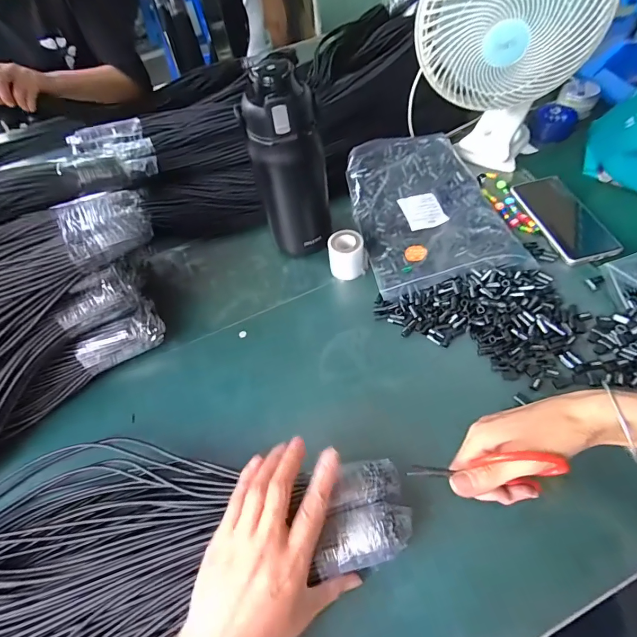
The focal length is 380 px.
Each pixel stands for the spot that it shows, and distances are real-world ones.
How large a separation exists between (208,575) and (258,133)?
0.423 m

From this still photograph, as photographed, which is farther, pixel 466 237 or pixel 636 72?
pixel 636 72

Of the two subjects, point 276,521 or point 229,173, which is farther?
point 229,173

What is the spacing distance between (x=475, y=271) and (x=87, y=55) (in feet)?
3.205

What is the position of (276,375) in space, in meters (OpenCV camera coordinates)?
(-0.049, 0.068, 0.450)

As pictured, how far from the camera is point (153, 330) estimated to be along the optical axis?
0.468 meters

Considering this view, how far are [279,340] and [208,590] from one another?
0.268 m

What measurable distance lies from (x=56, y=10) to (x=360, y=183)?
31.35 inches

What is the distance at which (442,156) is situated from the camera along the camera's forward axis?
1.994ft

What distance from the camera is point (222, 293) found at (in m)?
0.535

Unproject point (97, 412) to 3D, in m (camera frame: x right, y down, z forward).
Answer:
(-0.264, 0.111, 0.453)

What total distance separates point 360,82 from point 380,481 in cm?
60.0

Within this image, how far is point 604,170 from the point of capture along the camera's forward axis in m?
0.580

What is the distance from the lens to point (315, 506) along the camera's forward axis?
11.52 inches

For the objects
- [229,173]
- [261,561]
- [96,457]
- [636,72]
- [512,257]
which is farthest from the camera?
[636,72]

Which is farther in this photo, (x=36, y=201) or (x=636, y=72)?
(x=636, y=72)

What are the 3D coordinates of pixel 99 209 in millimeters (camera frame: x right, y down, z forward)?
(-248, -124, 429)

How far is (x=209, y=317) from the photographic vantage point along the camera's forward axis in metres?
0.516

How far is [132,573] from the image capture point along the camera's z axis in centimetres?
32.2

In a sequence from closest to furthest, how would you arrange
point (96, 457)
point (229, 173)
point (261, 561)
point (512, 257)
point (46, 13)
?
point (261, 561), point (96, 457), point (512, 257), point (229, 173), point (46, 13)

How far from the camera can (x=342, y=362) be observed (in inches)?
17.72

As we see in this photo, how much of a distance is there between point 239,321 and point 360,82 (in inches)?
17.29

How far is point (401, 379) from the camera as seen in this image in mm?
425
